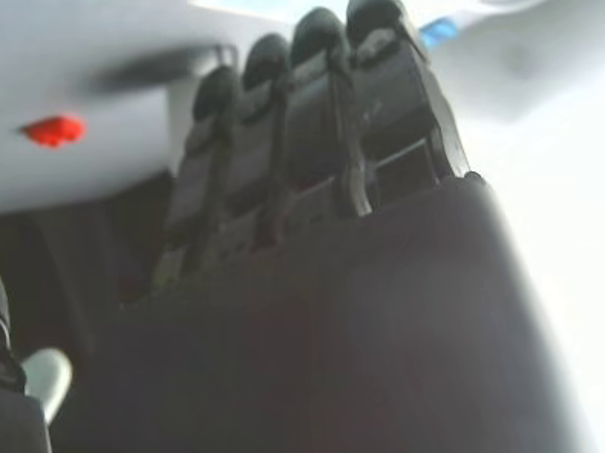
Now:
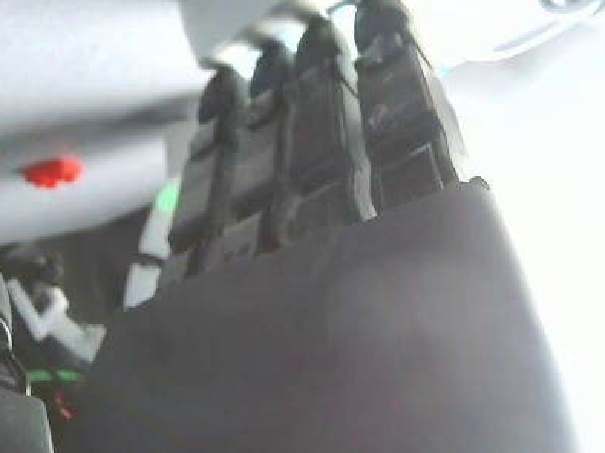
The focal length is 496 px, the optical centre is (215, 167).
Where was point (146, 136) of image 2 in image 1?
[148, 94]
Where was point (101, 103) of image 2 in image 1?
[98, 51]
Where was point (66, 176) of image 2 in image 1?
[68, 135]
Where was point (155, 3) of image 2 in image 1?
out of view
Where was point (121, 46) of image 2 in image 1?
out of view
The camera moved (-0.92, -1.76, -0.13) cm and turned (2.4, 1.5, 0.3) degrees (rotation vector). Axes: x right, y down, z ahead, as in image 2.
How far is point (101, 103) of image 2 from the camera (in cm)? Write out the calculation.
Same point in image 1: (98, 51)
Lens distortion: small
With the camera's turn undone = (98, 51) rotated by (-2.4, -1.5, -0.3) degrees = (85, 73)
Shift in y = 73 - 103 = -30 px
Pixels from centre = 73 - 167 = -94 px
Depth = (focal length × move down - pixels from centre × move ahead) / shift = (496 × (-1.76) - (-94) × (-0.13)) / (-30) = (-872.96 - 12.22) / (-30) = -885.18 / (-30) = 29.5 cm
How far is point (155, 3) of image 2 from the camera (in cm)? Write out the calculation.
Same point in image 1: out of view, so can't triangulate
Depth by eye ≈ 19.9 cm
